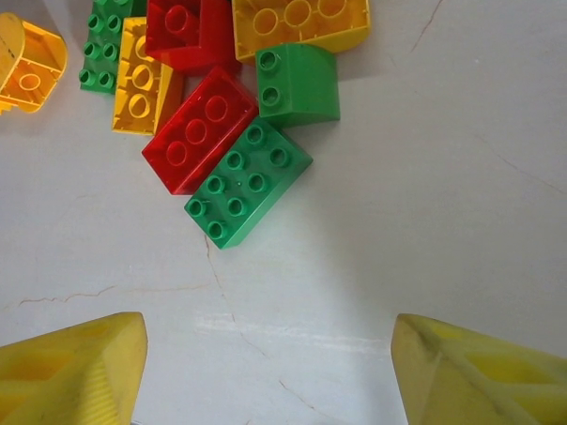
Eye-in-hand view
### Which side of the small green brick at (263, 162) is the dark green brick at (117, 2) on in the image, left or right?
left

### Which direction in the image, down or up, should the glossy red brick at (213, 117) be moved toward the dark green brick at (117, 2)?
up

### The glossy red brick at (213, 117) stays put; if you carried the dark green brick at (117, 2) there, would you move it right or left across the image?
right

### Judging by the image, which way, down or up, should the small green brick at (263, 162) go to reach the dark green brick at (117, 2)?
up

